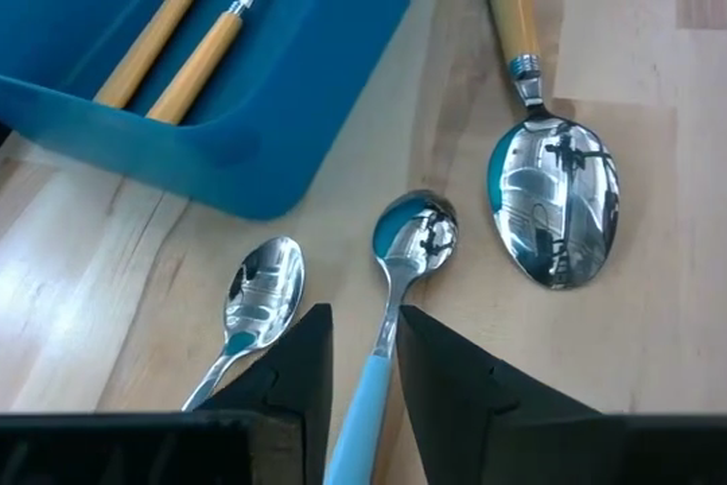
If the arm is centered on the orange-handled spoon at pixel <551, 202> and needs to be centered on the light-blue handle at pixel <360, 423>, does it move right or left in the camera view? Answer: left
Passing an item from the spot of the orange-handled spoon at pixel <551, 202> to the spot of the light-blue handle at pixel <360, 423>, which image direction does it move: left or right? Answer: left
